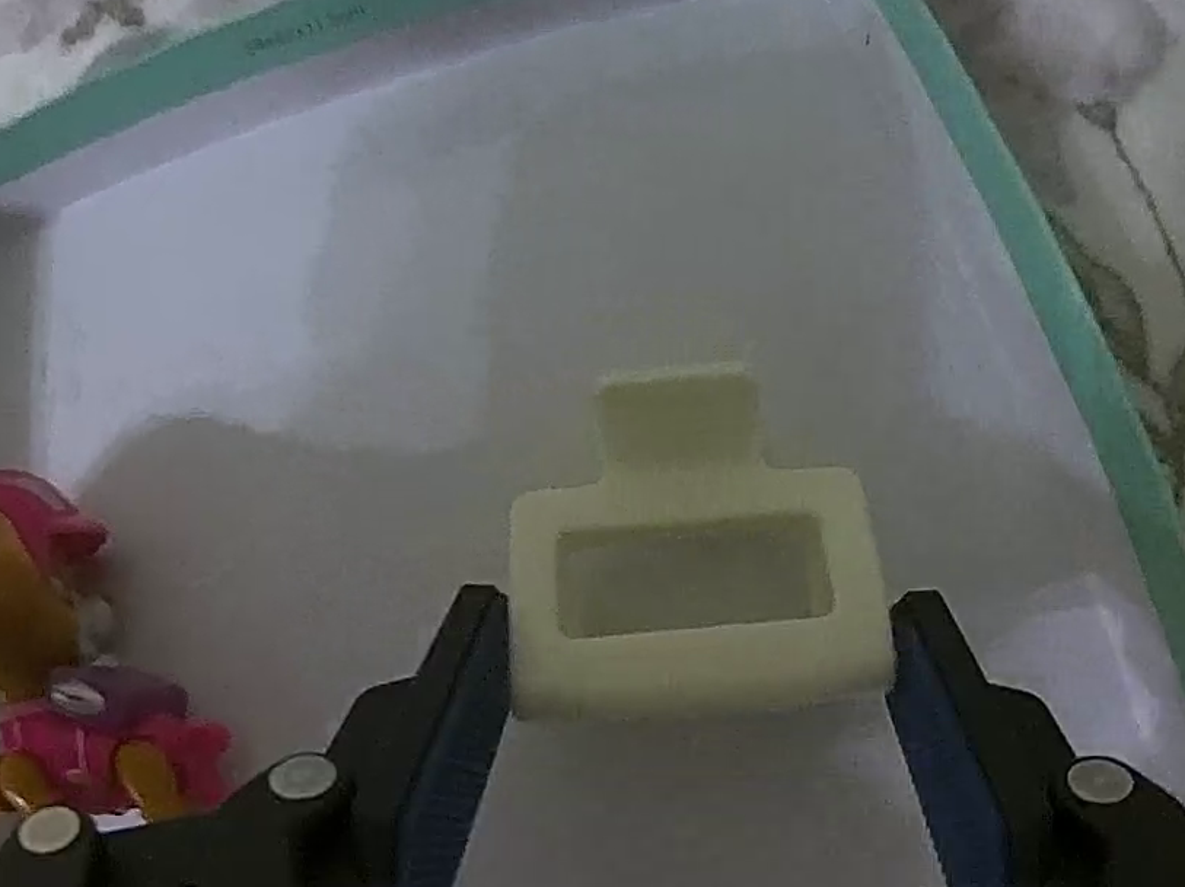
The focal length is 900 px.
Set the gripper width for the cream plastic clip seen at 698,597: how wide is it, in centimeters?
4.8 centimeters, roughly.
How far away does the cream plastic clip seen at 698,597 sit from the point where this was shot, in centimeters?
Somewhere near 11.5 centimeters.
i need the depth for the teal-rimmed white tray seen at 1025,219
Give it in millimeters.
Around 140 millimeters.
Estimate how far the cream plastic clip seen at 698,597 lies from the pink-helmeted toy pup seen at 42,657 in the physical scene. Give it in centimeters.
10.9 centimeters or so.
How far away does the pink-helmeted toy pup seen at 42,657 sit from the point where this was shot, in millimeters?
Estimated at 114 millimeters.
